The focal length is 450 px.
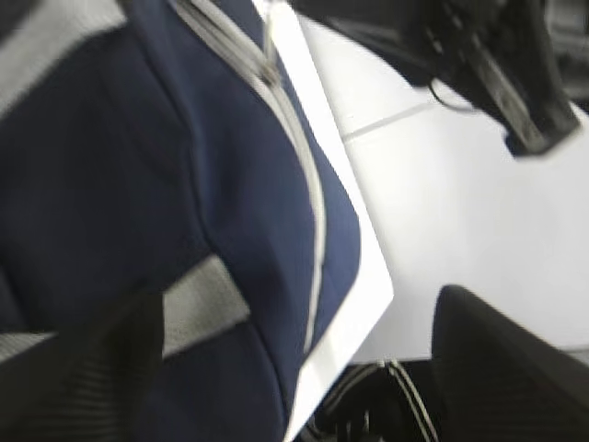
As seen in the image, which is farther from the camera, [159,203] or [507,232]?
[507,232]

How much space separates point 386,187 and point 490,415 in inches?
28.32

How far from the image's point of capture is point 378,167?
79.0 centimetres

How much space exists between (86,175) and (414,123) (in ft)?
2.15

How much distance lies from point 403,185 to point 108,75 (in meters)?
0.68

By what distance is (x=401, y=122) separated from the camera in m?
0.75

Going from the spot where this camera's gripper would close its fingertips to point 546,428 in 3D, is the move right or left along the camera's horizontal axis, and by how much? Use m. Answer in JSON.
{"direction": "right", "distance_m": 0.037}

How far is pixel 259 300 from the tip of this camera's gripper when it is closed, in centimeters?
3.4

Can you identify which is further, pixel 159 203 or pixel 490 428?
pixel 159 203

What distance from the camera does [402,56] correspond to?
0.18 meters

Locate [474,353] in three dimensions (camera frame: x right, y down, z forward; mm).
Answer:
(38, 31, 96)

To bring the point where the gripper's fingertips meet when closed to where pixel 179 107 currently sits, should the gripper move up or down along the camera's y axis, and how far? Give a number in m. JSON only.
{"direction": "up", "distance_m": 0.064}

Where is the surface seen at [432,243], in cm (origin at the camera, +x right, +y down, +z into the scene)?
(23.8, 6.5, 78.5)

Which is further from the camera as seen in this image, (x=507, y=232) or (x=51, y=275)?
(x=507, y=232)

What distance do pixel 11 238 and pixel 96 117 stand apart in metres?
0.06

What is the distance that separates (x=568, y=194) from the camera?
68.3cm

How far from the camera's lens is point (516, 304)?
2.458ft

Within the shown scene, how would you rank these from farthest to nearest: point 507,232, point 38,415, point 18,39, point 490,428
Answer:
point 507,232, point 18,39, point 490,428, point 38,415

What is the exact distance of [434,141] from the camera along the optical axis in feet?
2.41

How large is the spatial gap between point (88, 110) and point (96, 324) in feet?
0.29

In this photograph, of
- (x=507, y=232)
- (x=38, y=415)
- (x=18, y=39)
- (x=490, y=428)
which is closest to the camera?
(x=38, y=415)

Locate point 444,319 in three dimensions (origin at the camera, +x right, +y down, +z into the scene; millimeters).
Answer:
(36, 27, 110)

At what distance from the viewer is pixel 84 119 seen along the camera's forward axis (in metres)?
0.15

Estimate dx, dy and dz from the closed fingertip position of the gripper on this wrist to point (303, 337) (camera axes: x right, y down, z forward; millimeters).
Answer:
(1, 17, 48)

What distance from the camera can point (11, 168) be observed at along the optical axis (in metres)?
0.16

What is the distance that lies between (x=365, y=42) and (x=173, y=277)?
4.62 inches

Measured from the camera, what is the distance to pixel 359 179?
80.7cm
